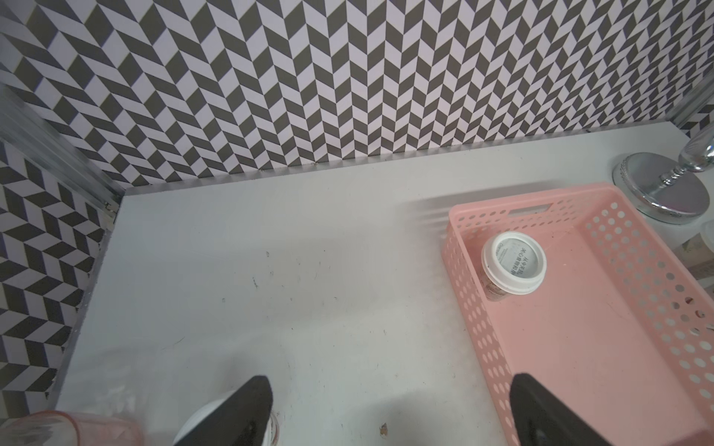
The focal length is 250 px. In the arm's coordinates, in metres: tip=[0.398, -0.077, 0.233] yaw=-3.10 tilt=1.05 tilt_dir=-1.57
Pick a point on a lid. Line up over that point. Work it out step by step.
Lid: pixel (511, 254)
Where the gripper would land: (365, 401)
Offset right in the image ≈ 0.169 m
Offset up in the image ≈ 0.136 m
Image right, in the arm's axes = (cos(yaw), sin(yaw)) = (cos(-3.10), sin(-3.10)) = (-0.999, -0.042)
Image up, in the arm's axes = (-sin(yaw), cos(yaw)) = (0.042, -0.999)
Move = offset right × image right + offset up × image up = 0.169 × (-0.999, -0.042) + 0.136 × (0.042, -0.999) = (-0.163, -0.143) m
Target = tip + move = (0.398, -0.077) + (-0.163, -0.143) = (0.235, -0.220) m
Length of the move = √((-0.163)² + (-0.143)²) = 0.217 m
Lined up to begin with (within 0.02 m)? 0.217 ≥ 0.02, so no
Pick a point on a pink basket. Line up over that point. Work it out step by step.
Pink basket: pixel (611, 333)
Where the gripper would land: (365, 401)
Offset right in the image ≈ 0.323 m
Offset up in the image ≈ 0.070 m
Image right, in the arm's axes = (cos(yaw), sin(yaw)) = (cos(-3.10), sin(-3.10)) = (-0.999, -0.042)
Image up, in the arm's axes = (-sin(yaw), cos(yaw)) = (0.042, -0.999)
Move = offset right × image right + offset up × image up = 0.323 × (-0.999, -0.042) + 0.070 × (0.042, -0.999) = (-0.320, -0.083) m
Target = tip + move = (0.398, -0.077) + (-0.320, -0.083) = (0.078, -0.160) m
Length of the move = √((-0.320)² + (-0.083)²) = 0.331 m
Lined up to begin with (within 0.02 m)? 0.331 ≥ 0.02, so no
